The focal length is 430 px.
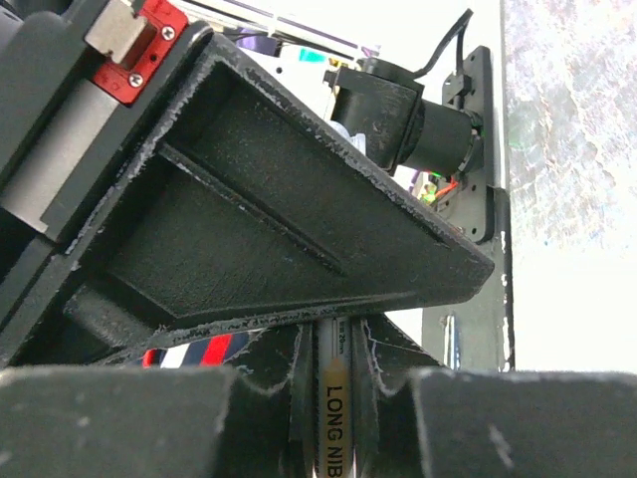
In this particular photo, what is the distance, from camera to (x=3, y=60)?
75 millimetres

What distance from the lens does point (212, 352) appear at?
1053 mm

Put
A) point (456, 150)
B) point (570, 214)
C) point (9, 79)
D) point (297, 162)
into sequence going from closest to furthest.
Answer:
1. point (9, 79)
2. point (297, 162)
3. point (570, 214)
4. point (456, 150)

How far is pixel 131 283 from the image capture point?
0.331 ft

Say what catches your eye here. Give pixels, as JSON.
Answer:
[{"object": "long thin white pen barrel", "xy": [332, 408]}]

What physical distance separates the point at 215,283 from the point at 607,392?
8.4 centimetres

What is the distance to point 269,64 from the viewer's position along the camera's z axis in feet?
1.07

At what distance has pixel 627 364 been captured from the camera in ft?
0.73

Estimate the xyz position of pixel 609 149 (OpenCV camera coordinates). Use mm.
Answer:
(182, -56, 257)

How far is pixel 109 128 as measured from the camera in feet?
0.26

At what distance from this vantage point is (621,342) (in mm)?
227

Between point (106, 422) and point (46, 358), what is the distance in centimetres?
7.9

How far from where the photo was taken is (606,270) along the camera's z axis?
0.800 feet

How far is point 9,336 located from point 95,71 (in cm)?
5.5

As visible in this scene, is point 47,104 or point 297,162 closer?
point 47,104

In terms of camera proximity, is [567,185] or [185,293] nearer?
[185,293]

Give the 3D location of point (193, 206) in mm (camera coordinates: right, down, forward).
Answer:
(-28, -7, 98)

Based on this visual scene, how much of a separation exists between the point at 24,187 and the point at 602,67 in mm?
328
